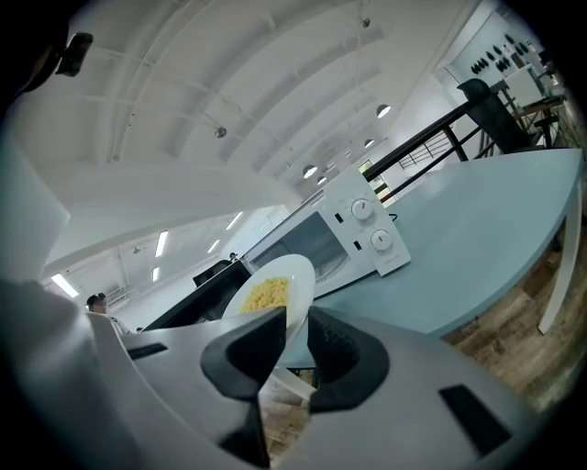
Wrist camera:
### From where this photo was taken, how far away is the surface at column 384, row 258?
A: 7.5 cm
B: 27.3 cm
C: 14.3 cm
B

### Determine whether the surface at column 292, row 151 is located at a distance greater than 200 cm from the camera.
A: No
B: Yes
B

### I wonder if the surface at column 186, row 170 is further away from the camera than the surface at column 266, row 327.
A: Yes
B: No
A

